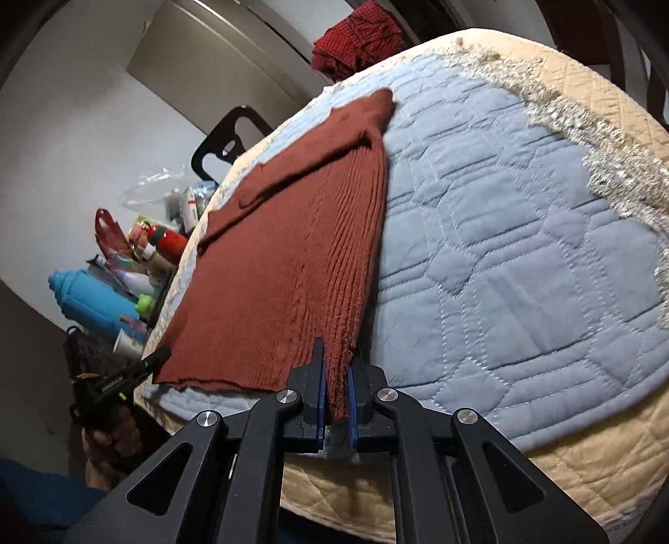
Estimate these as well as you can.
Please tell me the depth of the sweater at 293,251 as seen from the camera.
200 millimetres

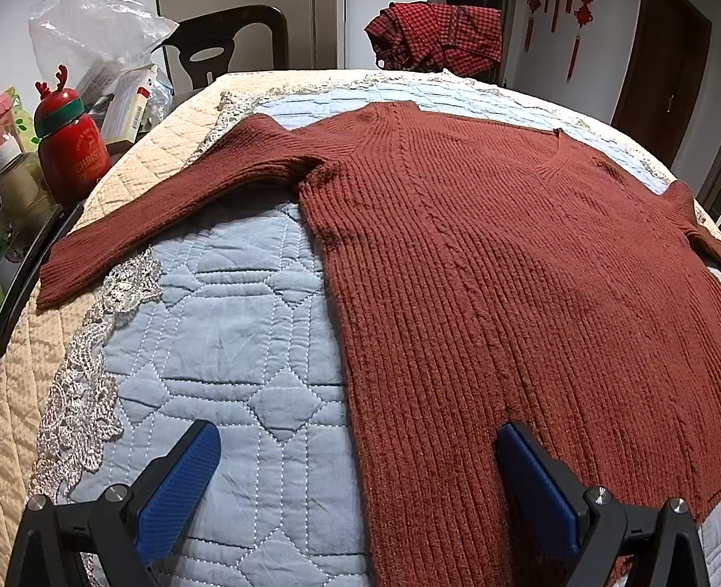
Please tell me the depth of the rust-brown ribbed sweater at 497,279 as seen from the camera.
156 millimetres

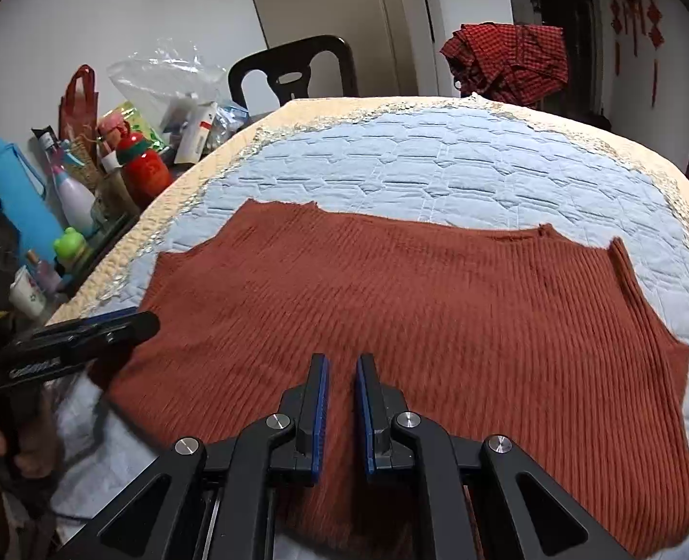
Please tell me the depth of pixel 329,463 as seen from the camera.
100 millimetres

